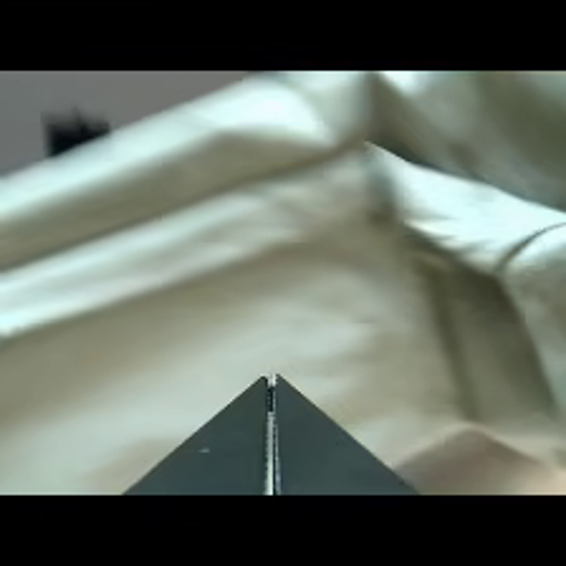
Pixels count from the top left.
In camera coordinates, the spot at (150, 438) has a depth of 269 millimetres.
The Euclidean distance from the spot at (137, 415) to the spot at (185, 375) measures 27 millimetres.
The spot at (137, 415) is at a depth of 267 millimetres.
